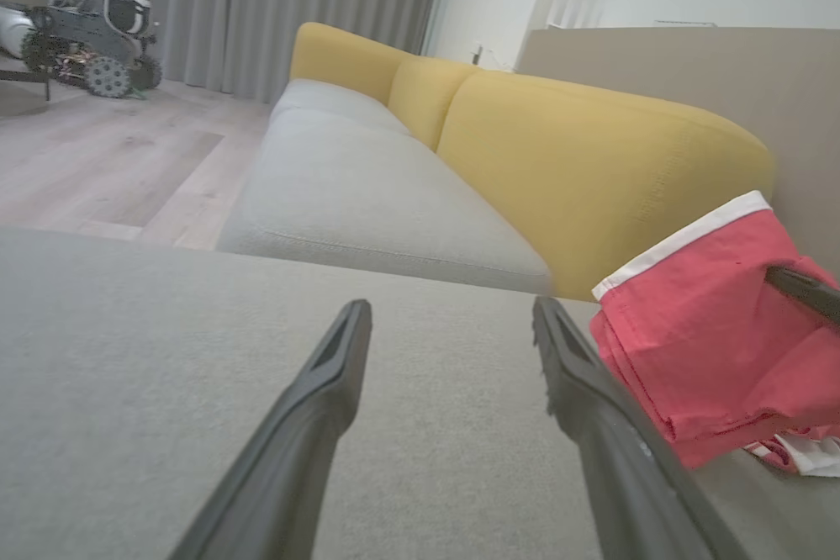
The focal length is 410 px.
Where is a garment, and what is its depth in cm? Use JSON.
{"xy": [738, 367], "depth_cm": 26.9}
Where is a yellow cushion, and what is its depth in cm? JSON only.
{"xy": [600, 166], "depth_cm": 76.5}
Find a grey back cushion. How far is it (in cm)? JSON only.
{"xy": [357, 203], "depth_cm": 67.8}
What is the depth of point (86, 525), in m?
0.167
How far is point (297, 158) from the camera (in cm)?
83.3
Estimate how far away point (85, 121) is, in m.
1.669
